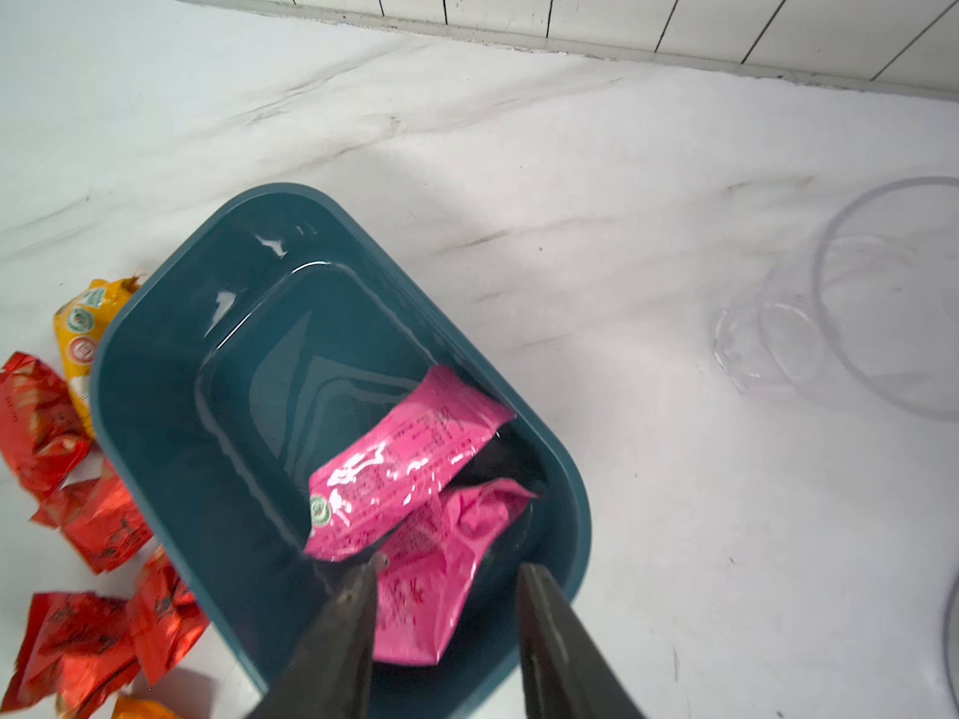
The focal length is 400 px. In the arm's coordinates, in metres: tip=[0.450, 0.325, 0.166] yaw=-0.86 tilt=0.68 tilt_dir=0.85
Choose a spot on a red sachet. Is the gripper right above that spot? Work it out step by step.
Red sachet: at (32, 423)
Going straight down, the gripper lands at: (475, 522)
Error right in the image ~ -0.263 m
Error up in the image ~ 0.042 m
Image right, in the arm's axes = (cos(yaw), sin(yaw)) = (cos(-0.86), sin(-0.86)) = (0.652, -0.758)
Image up, in the arm's axes = (-sin(yaw), cos(yaw)) = (0.758, 0.652)
Move = error right * image right + error up * image up = -0.263 * (0.652, -0.758) + 0.042 * (0.758, 0.652) = (-0.140, 0.227) m
Goal = tip + move = (0.450, 0.325) + (-0.140, 0.227) = (0.310, 0.552) m
Length of the move = sqrt((-0.140)**2 + 0.227**2) = 0.267 m
Lined up (within 0.02 m)? 0.267 >= 0.02, so no
